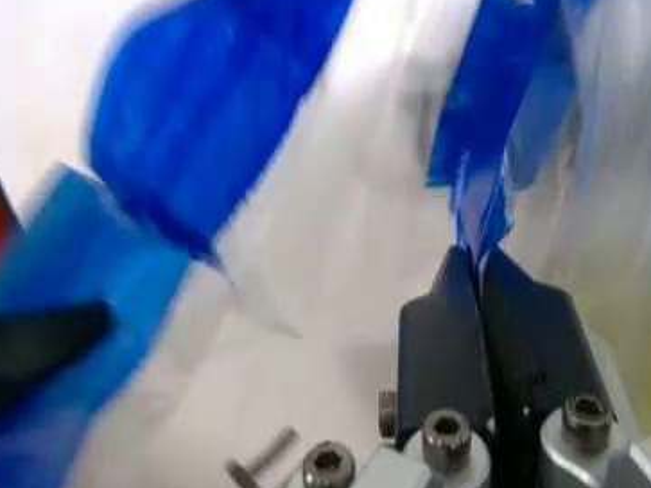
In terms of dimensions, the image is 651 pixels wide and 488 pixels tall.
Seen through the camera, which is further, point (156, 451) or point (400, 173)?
point (156, 451)

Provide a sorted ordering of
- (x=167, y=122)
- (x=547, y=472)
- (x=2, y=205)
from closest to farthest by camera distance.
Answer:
(x=547, y=472) < (x=167, y=122) < (x=2, y=205)

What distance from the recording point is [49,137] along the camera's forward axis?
642 millimetres

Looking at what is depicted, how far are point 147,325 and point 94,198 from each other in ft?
0.116

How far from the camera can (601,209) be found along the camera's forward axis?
9.08 inches

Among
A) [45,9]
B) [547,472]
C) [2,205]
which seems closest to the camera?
[547,472]

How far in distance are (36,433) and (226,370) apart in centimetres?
43.1

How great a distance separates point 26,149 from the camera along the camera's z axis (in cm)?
68.3

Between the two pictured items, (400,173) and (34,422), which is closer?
(34,422)

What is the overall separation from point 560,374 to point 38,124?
2.125 ft

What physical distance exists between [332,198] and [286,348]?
0.148m

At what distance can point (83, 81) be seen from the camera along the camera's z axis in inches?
22.14

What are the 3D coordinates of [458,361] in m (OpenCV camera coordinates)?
(0.024, 0.015, 0.100)

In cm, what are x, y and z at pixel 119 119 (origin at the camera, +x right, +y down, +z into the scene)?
(-5.9, -2.7, 18.2)

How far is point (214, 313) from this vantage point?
0.587m

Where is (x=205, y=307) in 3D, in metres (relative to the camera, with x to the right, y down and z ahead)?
(-0.114, 0.047, 0.593)

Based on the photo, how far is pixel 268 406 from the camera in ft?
1.928

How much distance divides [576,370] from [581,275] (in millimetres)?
165

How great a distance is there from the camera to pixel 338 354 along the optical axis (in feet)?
1.587

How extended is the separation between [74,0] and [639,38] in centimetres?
45.8

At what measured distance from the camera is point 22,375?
182 millimetres

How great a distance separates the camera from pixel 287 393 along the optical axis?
0.556 m
